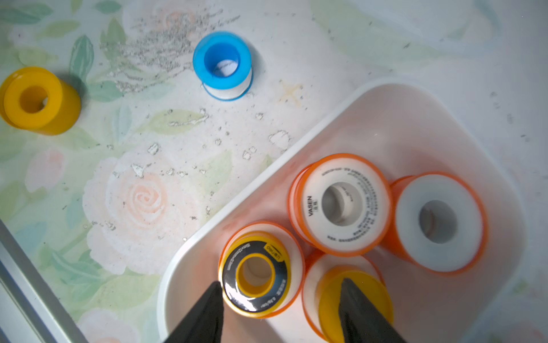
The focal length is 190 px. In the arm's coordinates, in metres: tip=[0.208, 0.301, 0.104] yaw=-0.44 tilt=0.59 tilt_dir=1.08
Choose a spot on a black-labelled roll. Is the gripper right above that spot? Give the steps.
Black-labelled roll: at (255, 270)
Where the gripper would land: (275, 259)
Error right in the image ≈ -0.015 m
Error up in the image ≈ -0.010 m
Image right, in the arm's axes = (cos(yaw), sin(yaw)) = (cos(-0.44), sin(-0.44)) = (0.905, -0.426)
Image up, in the arm's axes = (-sin(yaw), cos(yaw)) = (0.426, 0.905)
Move = error right × image right + error up × image up = -0.015 × (0.905, -0.426) + (-0.010) × (0.426, 0.905) = (-0.018, -0.003) m
Target = tip + move = (0.208, 0.301) + (-0.018, -0.003) = (0.190, 0.298) m
Length of the move = √((-0.018)² + (-0.003)²) = 0.018 m
Lined up (within 0.02 m)? 0.018 < 0.02, so yes
